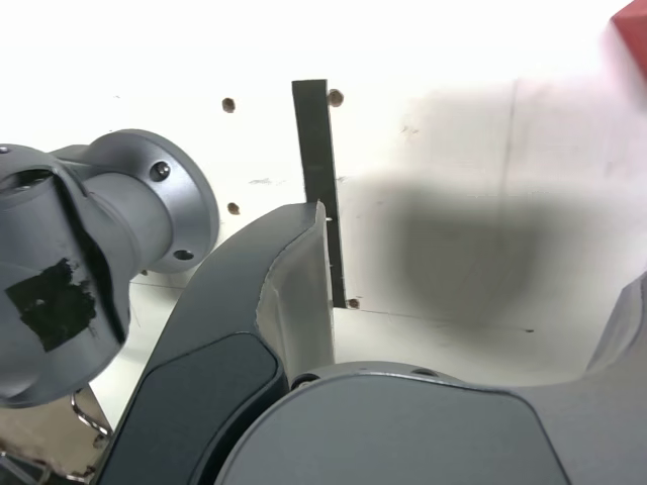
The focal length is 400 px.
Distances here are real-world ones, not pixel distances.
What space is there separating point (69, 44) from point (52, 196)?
0.124m

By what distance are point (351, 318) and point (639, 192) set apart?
0.178 meters

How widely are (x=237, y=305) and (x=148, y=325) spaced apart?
308mm

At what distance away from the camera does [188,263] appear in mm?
278

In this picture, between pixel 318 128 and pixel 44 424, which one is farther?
pixel 44 424

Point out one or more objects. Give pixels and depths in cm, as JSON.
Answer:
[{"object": "strip", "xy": [314, 161], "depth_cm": 23.0}]

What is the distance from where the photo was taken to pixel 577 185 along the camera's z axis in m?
0.196

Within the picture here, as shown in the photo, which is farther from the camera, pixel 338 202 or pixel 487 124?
pixel 338 202

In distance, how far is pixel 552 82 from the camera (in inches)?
7.00

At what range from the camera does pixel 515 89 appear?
184 millimetres

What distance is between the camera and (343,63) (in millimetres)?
200

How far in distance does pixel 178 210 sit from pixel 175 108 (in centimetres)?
6.3

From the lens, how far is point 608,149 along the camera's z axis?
18.4 cm

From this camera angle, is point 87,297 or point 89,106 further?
point 89,106

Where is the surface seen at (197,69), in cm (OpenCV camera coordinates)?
(-7.0, -9.9, 22.3)

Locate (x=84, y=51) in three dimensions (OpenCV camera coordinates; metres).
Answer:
(-0.144, -0.117, 0.238)

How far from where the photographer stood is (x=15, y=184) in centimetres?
16.6

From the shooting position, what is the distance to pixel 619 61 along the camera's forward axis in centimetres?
16.7
